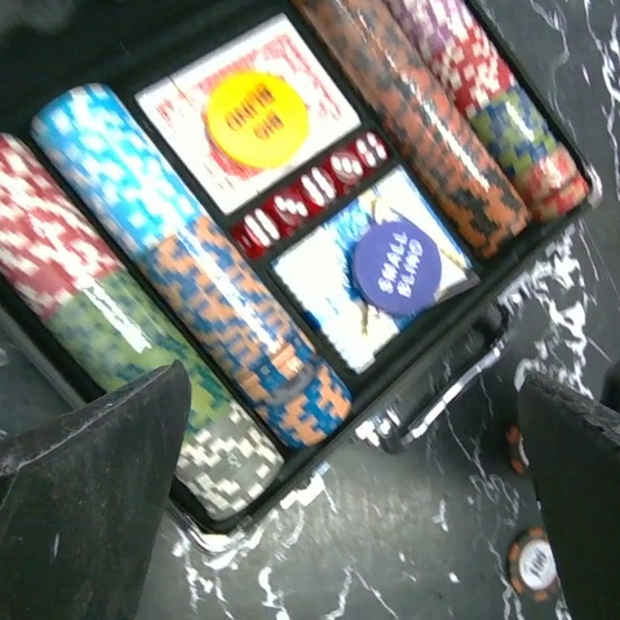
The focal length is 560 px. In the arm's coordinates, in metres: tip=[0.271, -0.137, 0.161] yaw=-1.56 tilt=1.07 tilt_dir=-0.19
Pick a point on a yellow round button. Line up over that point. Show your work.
Yellow round button: at (256, 115)
Spot straight below the gripper: (271, 389)
Offset right in the picture ~ -0.010 m
Offset up in the picture ~ 0.128 m
Picture right, in the arm's axes = (cos(yaw), sin(yaw)) = (cos(-1.56), sin(-1.56)) = (0.011, -1.000)
Picture up, in the arm's axes = (-sin(yaw), cos(yaw)) = (1.000, 0.011)
Move = offset right * picture right + offset up * picture up = -0.010 * (0.011, -1.000) + 0.128 * (1.000, 0.011) = (0.128, 0.011) m
Goal = tip + move = (0.271, -0.137) + (0.128, 0.011) = (0.399, -0.126) m
Distance to move = sqrt(0.128**2 + 0.011**2) = 0.128 m
Lined up already (within 0.02 m)? 0.128 >= 0.02, so no
